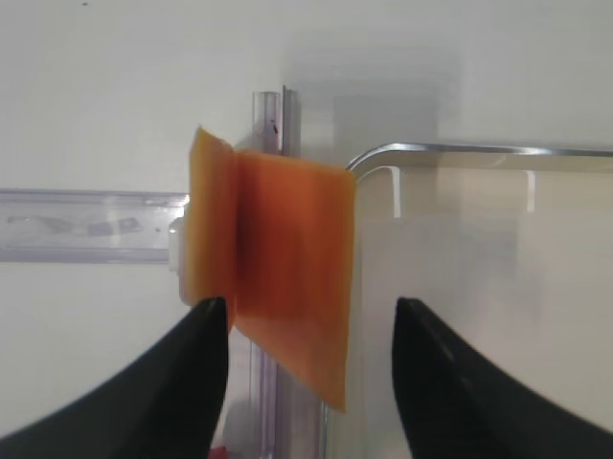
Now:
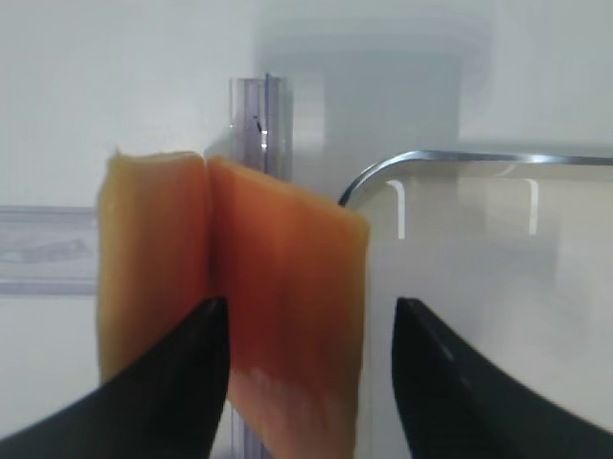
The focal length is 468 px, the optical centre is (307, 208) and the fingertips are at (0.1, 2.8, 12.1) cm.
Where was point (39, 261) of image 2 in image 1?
[102, 235]
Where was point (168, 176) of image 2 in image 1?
[223, 155]
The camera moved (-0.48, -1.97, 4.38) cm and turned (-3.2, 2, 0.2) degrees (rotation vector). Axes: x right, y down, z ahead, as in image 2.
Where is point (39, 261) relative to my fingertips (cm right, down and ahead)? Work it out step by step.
Match in image 1: (102, 235)
Lens distortion: small
With the camera's turn undone = (102, 235) rotated by (3.2, -2, -0.2) degrees = (83, 210)
Disparity in y = 210 − 261 = -51 px
Pixels from centre = 210 − 208 = 2 px
Depth = (focal length × move down − pixels from centre × move ahead) ÷ disparity = (468 × (-1.97) − 2 × 4.38) ÷ (-51) = (-921.96 − 8.76) ÷ (-51) = -930.72 ÷ (-51) = 18.2 cm
Right of the camera = (x − centre x) × depth ÷ focal length = (39 − 307) × 18.2 ÷ 468 = -10.4 cm
Down from the camera = (y − centre y) × depth ÷ focal length = (261 − 208) × 18.2 ÷ 468 = 2.1 cm
From the fingertips = (right, down, depth) − fingertips = (-10.4, 2.1, 18.2) − (0.1, 2.8, 12.1) = (-10.5, -0.7, 6.1) cm
Between the fingers? no
